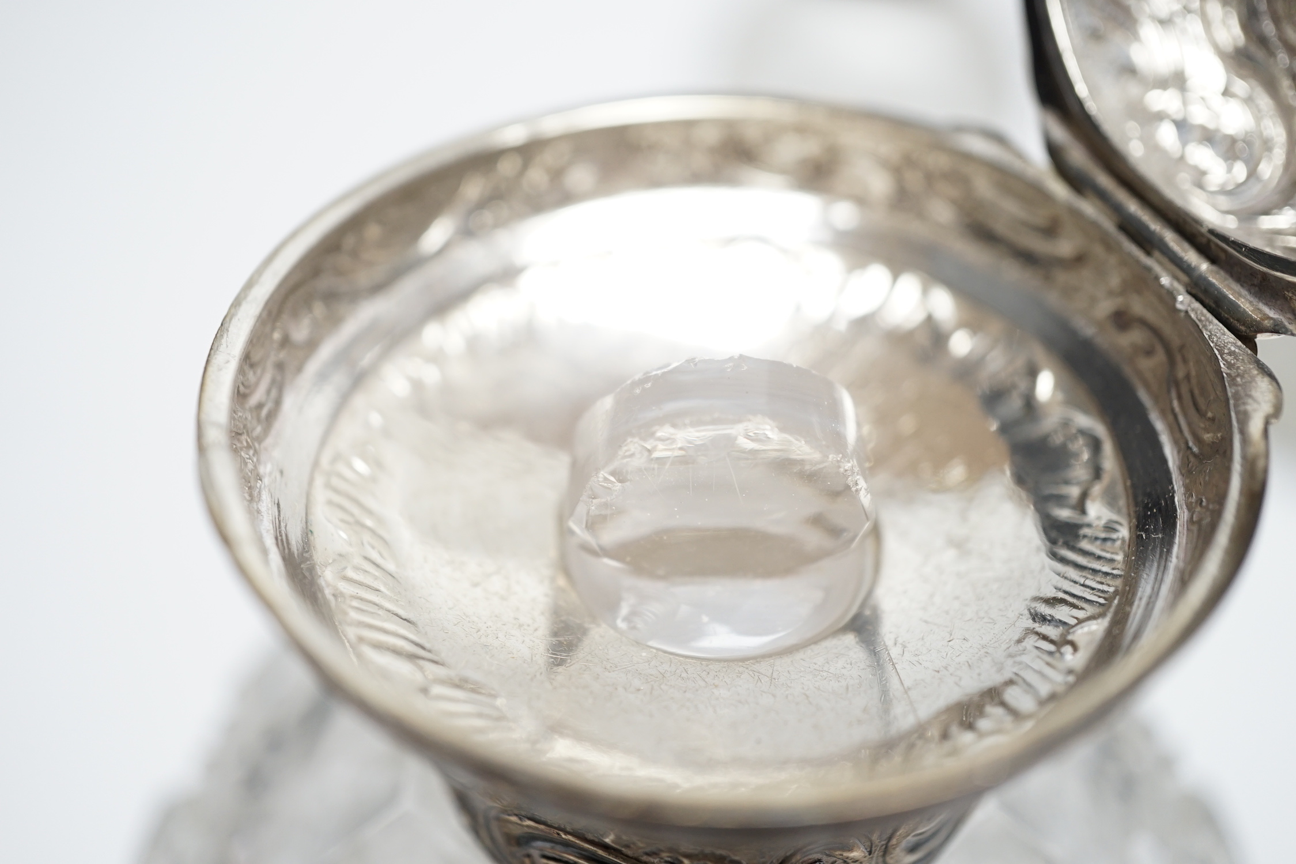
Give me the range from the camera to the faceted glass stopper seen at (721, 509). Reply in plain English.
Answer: Along the camera's viewing axis, the faceted glass stopper seen at (721, 509) is 12.6 centimeters out.
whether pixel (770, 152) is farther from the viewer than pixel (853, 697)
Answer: yes
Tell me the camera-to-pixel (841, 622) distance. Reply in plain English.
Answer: The z-distance from the camera to pixel (841, 622) is 12.7 centimeters.
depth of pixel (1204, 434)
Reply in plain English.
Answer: The camera is separated from pixel (1204, 434) by 12.7 centimeters.
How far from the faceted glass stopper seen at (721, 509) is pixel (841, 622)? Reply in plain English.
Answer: From pixel (841, 622) to the faceted glass stopper seen at (721, 509) it is 1.1 centimeters.
